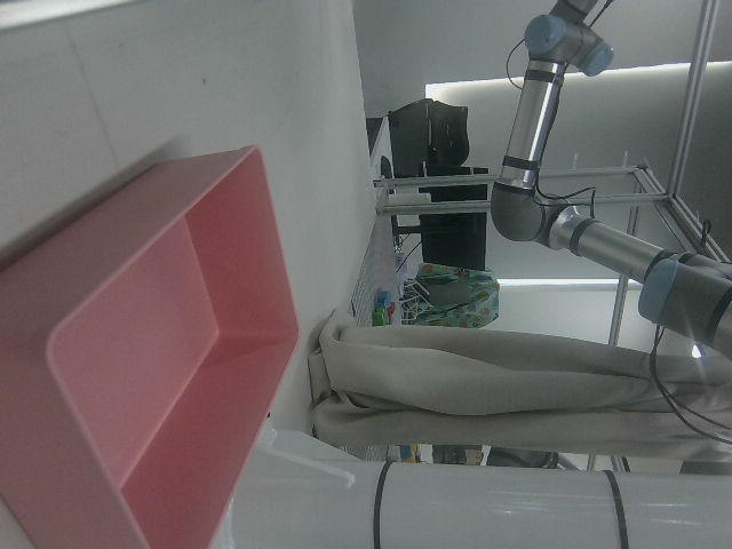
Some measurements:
[request] does the surface at <320, 227> sit closer to the lens than the surface at <206, 421> does
Return a boolean.
[reply] False
[request] Camera-to-surface at <559, 361> range? Use cm. Digits only.
[reply] 101.1
[request] quick q: the surface at <34, 98> under 20 cm from the cam? Return a boolean.
[reply] False
[request] Which is nearer in depth, the surface at <493, 380> or the surface at <109, 387>?
[reply] surface at <109, 387>
